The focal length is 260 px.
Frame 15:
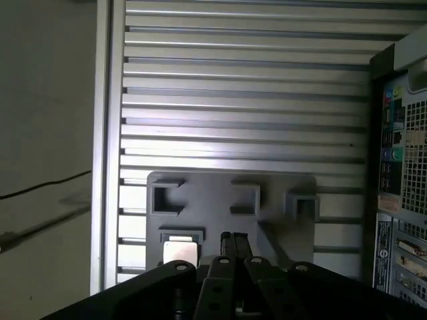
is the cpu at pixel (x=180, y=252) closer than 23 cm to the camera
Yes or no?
no
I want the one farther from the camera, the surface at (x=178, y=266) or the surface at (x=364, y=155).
The surface at (x=364, y=155), by depth.
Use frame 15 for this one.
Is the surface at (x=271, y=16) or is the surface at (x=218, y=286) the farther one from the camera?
That's the surface at (x=271, y=16).
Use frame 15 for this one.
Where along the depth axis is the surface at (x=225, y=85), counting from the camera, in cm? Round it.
Roughly 34 cm.
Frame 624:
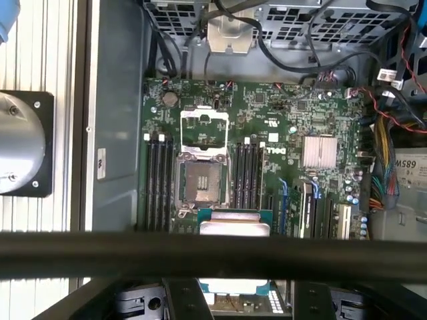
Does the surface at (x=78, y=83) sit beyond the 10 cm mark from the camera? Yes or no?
yes
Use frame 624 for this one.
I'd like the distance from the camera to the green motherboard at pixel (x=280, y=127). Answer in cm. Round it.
37 cm from the camera.
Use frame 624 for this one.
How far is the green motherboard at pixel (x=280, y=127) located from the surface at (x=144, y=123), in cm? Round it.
19 cm
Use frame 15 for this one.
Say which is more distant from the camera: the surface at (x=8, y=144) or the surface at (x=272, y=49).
The surface at (x=8, y=144).
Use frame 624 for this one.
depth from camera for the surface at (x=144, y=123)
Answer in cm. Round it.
It's about 37 cm away.
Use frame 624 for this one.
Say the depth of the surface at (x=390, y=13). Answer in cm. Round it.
I'd estimate 29 cm.
